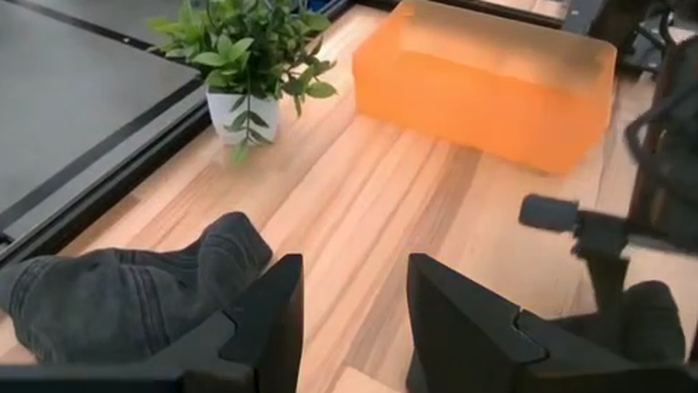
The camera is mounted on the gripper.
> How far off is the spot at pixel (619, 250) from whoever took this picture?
Roughly 28.4 cm.
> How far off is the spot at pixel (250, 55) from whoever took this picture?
Roughly 40.2 cm.
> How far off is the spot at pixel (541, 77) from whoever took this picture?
Roughly 55.0 cm.
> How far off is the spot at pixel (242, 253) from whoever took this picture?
Roughly 32.9 cm.
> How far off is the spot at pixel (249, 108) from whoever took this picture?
Roughly 41.1 cm.
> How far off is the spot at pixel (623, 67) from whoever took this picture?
Roughly 61.9 cm.
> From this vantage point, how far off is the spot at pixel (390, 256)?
Roughly 38.7 cm.
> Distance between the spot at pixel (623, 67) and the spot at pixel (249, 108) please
Roughly 50.2 cm.
